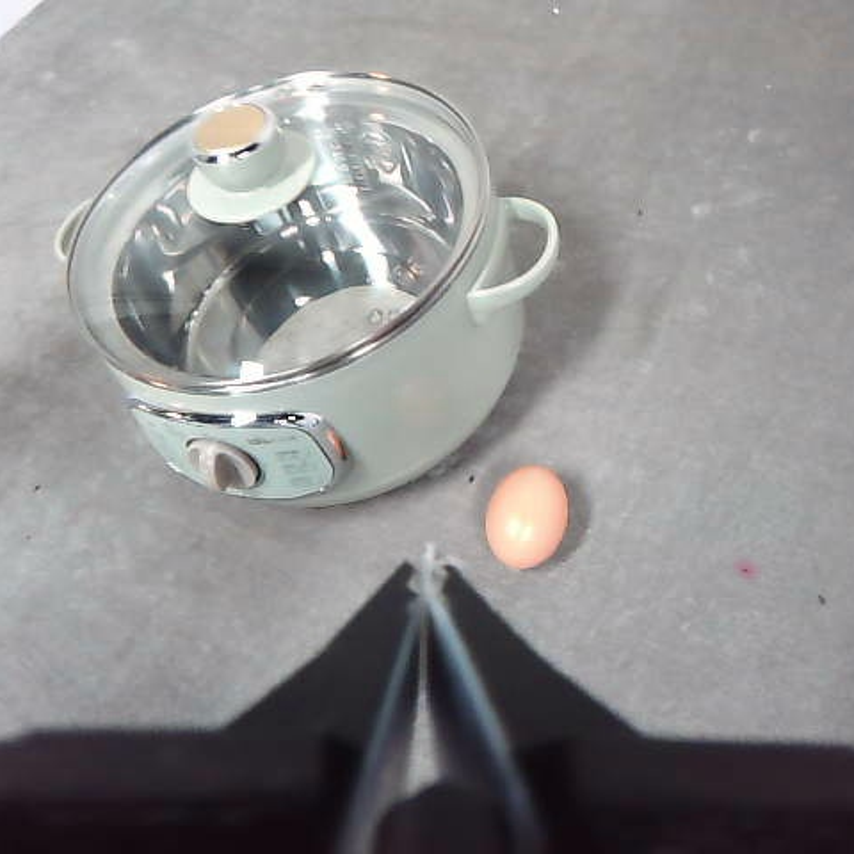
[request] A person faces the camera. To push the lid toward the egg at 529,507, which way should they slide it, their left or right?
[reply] left
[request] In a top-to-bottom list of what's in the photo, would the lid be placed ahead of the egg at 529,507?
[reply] yes
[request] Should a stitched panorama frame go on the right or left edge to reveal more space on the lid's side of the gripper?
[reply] left
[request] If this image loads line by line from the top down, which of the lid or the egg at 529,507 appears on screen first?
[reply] the lid
